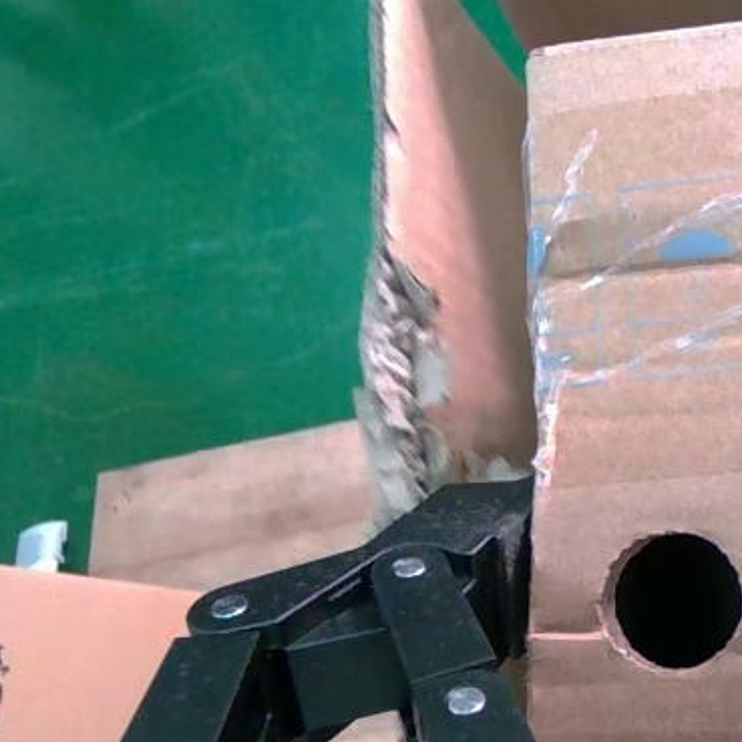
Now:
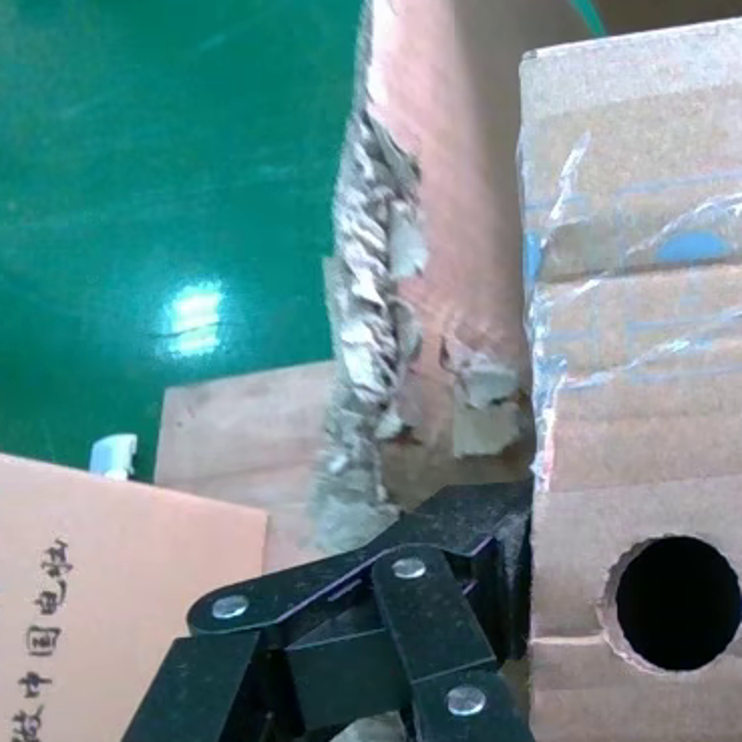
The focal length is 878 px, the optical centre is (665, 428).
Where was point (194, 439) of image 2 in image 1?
[130, 524]
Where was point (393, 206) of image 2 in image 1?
[416, 336]
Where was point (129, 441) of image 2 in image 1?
[60, 528]
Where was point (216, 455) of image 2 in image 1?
[154, 539]
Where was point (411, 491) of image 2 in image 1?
hidden
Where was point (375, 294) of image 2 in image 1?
[405, 421]
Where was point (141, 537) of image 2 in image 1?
[82, 632]
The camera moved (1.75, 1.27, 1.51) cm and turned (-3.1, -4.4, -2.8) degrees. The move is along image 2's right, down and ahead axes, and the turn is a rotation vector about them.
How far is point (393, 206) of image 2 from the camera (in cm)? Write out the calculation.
Same point in image 1: (416, 336)
Lens distortion: small
With the camera's turn undone = (416, 336) rotated by (3.1, 4.4, 2.8) degrees = (492, 279)
Disparity in x = 492 - 393 = 99 px
Pixels from centre = 492 - 665 = -173 px
Depth = (focal length × move right - pixels from centre × move ahead) / disparity = (878 × 1.75 - (-173) × 1.51) / 99 = (1536.5 - (-261.23)) / 99 = 1797.73 / 99 = 18.2 cm
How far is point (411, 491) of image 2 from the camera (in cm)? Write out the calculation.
Same point in image 1: hidden, so can't triangulate
Depth by eye ≈ 17.7 cm
